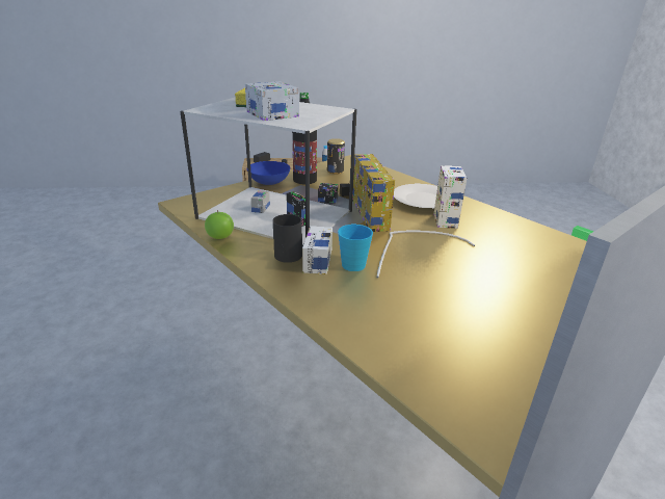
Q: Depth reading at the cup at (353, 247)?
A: 3.5 feet
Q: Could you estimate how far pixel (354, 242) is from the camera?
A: 3.5 feet
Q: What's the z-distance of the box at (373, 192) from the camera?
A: 4.1 feet
